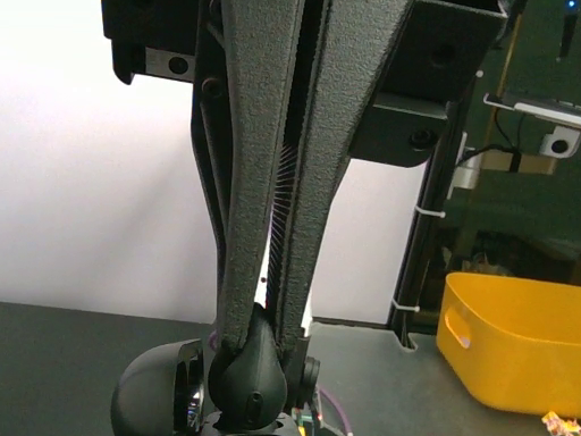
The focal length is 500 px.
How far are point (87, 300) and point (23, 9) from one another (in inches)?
16.18

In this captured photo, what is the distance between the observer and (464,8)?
128 mm

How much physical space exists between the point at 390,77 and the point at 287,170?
0.198ft

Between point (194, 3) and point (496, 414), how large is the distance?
2.150ft

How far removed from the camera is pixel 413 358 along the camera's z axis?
2.420 ft

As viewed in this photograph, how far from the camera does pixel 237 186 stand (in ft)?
0.30

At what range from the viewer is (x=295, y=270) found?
3.66 inches

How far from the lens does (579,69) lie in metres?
2.39

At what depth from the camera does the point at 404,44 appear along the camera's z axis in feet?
0.44

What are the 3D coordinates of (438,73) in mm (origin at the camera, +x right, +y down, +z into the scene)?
(40, -39, 138)

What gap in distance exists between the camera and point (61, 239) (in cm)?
69.7

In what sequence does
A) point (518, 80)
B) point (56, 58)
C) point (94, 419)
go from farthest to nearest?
point (518, 80) > point (56, 58) > point (94, 419)

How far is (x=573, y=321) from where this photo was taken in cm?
80.0

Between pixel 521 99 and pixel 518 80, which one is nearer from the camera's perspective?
pixel 521 99

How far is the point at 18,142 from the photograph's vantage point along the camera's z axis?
65.5 cm

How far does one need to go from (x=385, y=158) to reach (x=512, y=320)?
73.4 cm

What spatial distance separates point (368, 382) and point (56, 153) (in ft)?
1.73

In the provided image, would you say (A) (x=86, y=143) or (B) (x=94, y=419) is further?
(A) (x=86, y=143)

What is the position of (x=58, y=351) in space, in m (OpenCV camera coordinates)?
(-0.294, 0.169, 0.596)

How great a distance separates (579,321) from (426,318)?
23.1 cm

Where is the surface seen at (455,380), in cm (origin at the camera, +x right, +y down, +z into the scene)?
(22.8, 22.7, 69.7)

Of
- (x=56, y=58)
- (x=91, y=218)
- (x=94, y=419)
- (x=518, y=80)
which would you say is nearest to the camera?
(x=94, y=419)

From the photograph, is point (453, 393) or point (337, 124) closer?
point (337, 124)
